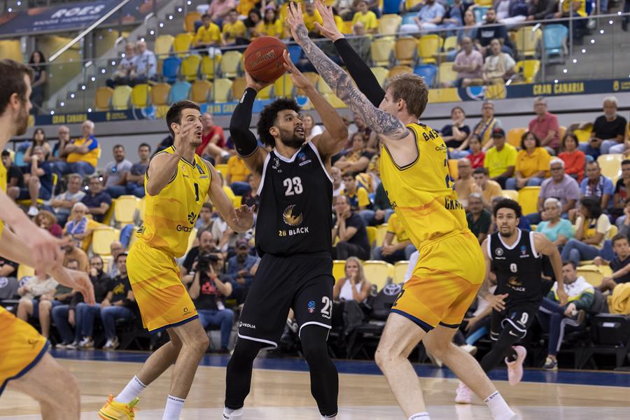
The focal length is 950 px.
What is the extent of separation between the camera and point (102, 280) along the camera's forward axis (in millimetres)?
14312

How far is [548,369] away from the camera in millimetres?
11281

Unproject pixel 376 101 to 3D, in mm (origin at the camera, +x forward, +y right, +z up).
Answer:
(5715, 372, 649)

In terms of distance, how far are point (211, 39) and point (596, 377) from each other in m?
12.3

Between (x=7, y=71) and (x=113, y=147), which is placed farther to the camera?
(x=113, y=147)

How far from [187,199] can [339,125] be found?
1.25m

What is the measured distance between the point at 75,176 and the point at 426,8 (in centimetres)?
715

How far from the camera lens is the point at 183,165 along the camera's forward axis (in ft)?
21.5

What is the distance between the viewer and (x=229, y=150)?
17.0m

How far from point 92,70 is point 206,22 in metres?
2.72

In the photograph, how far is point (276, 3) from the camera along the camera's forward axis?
65.8 feet

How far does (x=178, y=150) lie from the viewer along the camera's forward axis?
19.9 ft

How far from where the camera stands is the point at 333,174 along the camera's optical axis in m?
14.2

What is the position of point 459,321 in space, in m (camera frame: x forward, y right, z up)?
(5.66, 0.86, -0.66)

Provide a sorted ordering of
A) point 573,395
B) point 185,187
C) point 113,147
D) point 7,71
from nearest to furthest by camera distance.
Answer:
point 7,71, point 185,187, point 573,395, point 113,147

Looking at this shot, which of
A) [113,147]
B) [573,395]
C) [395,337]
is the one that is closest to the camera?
[395,337]

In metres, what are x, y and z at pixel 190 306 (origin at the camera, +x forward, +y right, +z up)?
(6.31, -0.82, -0.64)

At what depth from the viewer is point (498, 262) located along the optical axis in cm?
903

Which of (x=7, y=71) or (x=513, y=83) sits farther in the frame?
(x=513, y=83)

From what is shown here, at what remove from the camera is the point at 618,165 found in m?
13.5

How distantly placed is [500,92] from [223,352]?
6296mm

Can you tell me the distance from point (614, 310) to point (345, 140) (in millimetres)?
6249

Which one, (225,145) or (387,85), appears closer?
(387,85)
